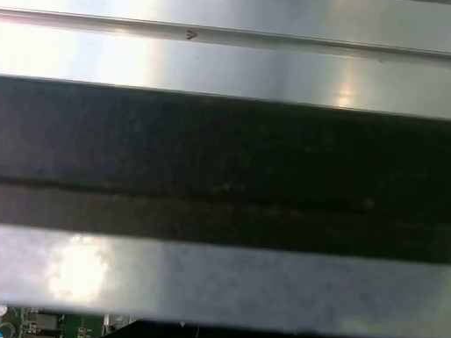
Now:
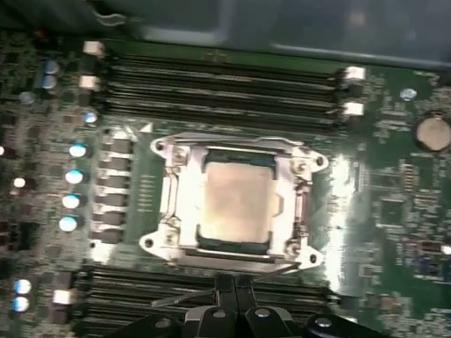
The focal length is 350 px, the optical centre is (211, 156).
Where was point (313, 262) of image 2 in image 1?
out of view
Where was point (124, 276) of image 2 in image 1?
out of view
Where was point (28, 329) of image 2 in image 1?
out of view
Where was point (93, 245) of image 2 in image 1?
out of view
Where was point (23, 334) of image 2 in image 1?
out of view
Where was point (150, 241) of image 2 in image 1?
out of view
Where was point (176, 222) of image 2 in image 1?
out of view
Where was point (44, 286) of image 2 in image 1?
out of view
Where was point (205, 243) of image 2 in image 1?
out of view
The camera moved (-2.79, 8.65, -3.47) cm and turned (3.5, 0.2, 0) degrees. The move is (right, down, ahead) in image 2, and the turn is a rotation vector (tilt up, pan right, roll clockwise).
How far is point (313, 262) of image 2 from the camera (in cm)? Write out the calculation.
Same point in image 1: out of view, so can't triangulate
Depth by eye ≈ 19.9 cm
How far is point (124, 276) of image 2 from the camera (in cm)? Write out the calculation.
Same point in image 1: out of view, so can't triangulate
Depth by eye ≈ 19.5 cm
